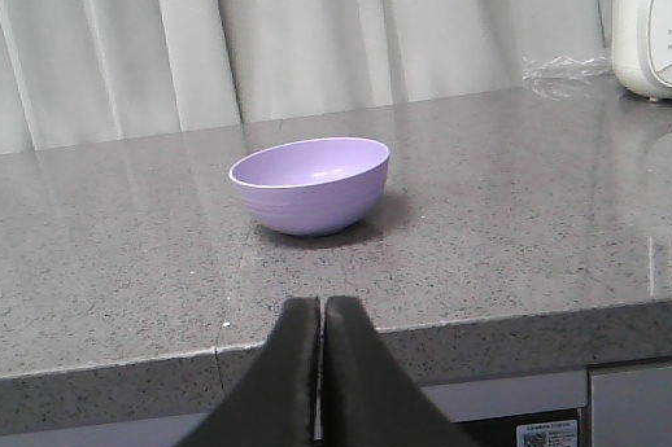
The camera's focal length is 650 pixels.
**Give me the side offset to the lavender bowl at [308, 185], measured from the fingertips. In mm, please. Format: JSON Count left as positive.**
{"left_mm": 8}

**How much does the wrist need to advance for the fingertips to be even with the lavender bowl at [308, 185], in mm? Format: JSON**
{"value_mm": 336}

